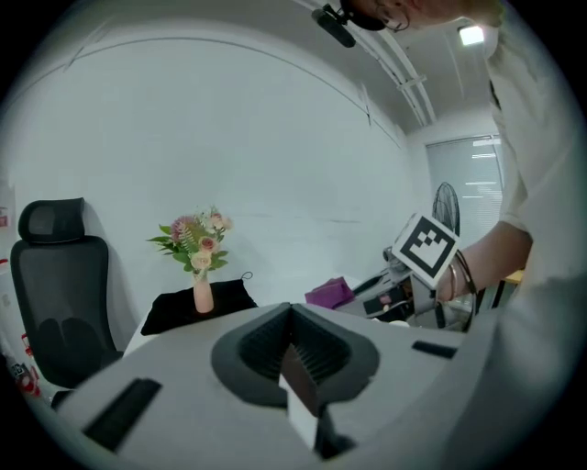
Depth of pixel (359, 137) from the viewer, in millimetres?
969
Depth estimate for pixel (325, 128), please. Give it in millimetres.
760
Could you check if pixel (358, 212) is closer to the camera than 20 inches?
no
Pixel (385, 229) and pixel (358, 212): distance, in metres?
0.541
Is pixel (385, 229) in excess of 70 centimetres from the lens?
yes
